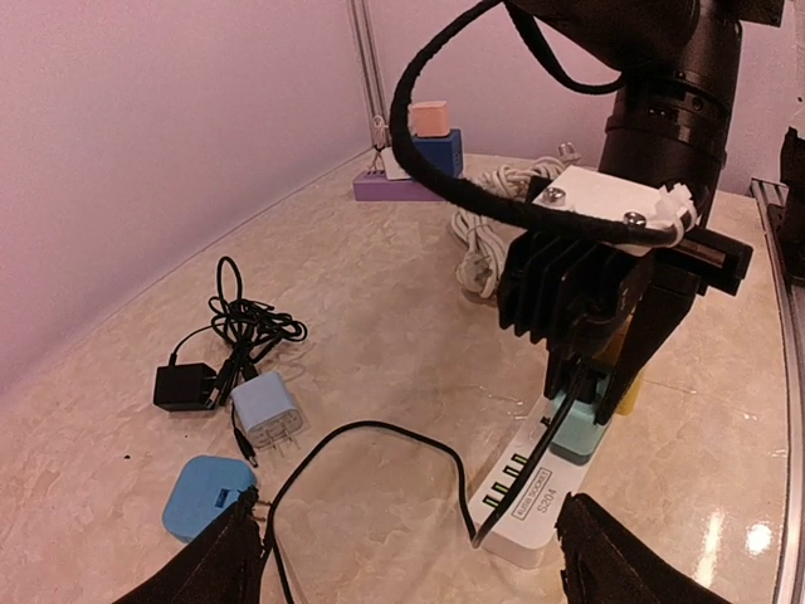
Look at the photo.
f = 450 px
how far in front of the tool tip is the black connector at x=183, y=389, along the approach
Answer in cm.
20.2 cm
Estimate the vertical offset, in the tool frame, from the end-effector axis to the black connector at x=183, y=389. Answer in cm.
12.0 cm down
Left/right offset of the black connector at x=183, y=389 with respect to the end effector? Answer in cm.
18.0 cm left
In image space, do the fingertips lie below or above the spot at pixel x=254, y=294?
below
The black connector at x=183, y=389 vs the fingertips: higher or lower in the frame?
higher
